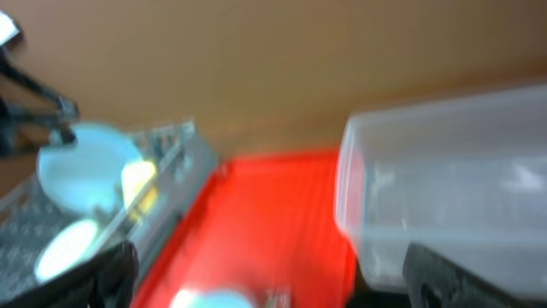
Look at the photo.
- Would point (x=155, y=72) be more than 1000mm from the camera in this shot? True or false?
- False
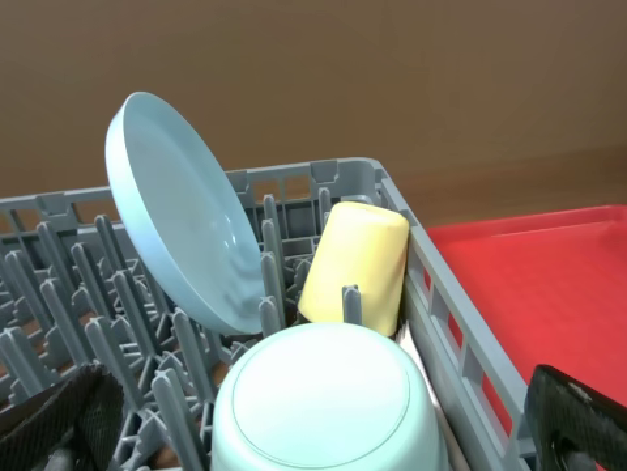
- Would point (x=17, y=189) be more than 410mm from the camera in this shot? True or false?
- True
